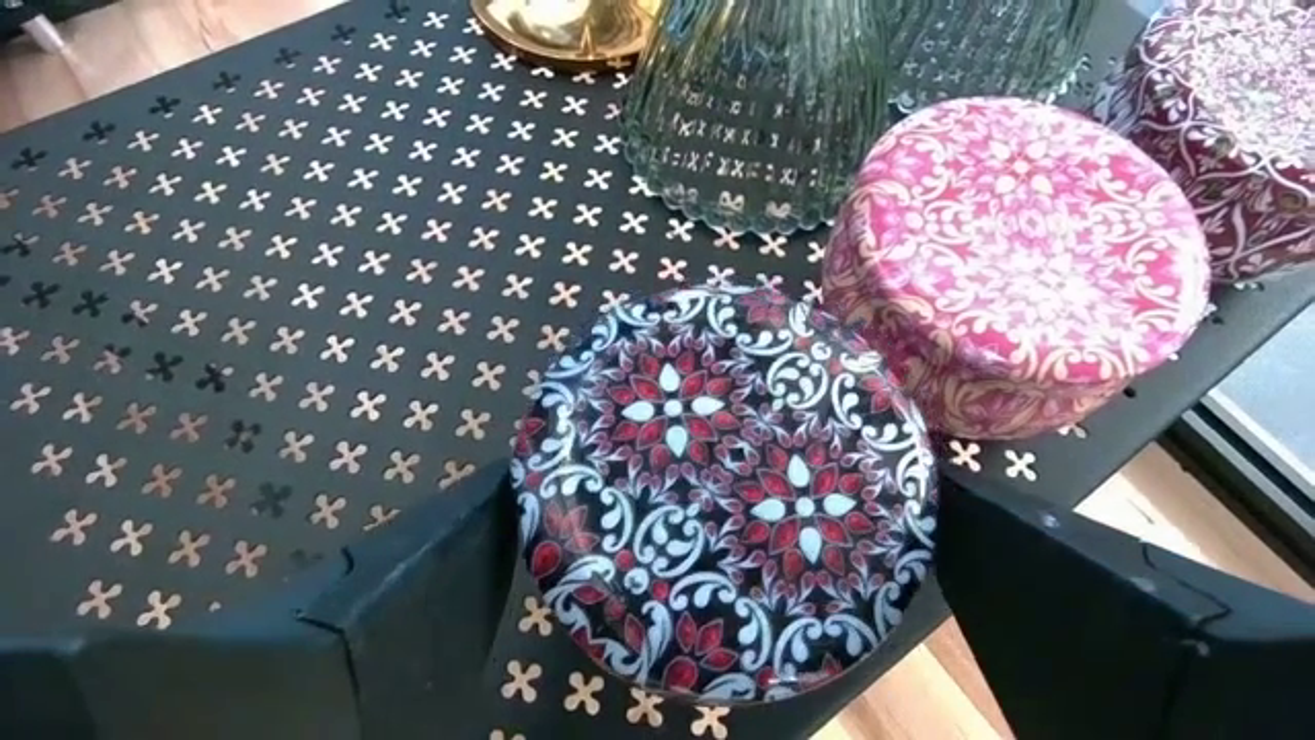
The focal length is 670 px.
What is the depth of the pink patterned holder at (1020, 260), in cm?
11.2
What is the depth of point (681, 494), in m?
0.087
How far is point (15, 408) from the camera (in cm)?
13.4
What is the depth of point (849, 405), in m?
0.091
